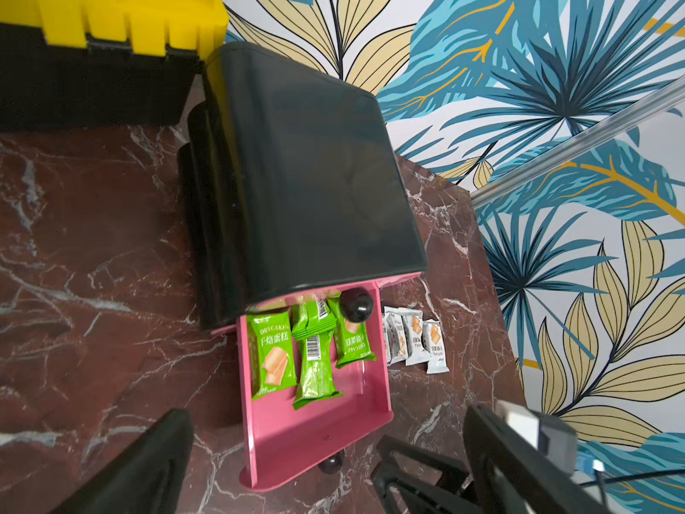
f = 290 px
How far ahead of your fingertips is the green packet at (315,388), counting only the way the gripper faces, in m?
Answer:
about 0.147 metres
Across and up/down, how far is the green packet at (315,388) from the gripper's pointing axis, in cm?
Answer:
left: 1.2 centimetres, then down: 16.3 centimetres
